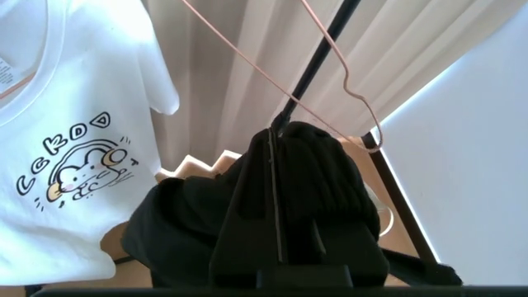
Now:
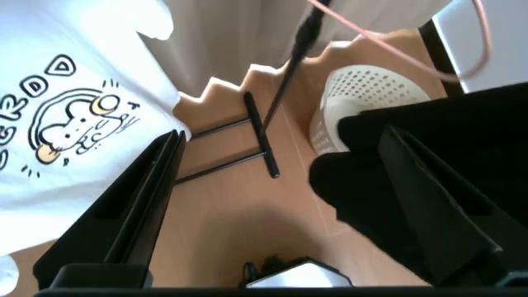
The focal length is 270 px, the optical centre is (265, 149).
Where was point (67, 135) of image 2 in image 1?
[75, 178]
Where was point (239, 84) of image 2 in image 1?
[211, 165]
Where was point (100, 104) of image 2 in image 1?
[111, 155]
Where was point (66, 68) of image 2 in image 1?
[104, 122]
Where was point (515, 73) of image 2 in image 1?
[432, 175]
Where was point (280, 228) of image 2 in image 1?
out of view
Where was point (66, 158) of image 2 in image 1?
[63, 201]
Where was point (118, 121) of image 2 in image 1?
[116, 174]
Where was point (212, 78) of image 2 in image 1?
[187, 157]
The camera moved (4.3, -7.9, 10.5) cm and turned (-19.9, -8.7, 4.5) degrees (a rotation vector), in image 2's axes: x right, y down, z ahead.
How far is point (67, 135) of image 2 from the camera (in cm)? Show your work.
Same point in image 1: (75, 178)
Lens distortion: too large to triangulate
Estimated depth: about 42.9 cm
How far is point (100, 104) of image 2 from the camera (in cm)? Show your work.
Same point in image 1: (111, 155)
Lens distortion: small
Without the rotation = (111, 155) rotated by (19.9, 8.7, -4.5) degrees = (153, 72)
Disparity in x = 153 - 100 = 53 px
Pixels from centre = 153 - 265 = -112 px
Depth = (focal length * move right - pixels from centre * move ahead) / disparity = (270 * 4.3 - (-112) * 10.5) / 53 = (1161 - (-1176)) / 53 = 2337 / 53 = 44.1 cm
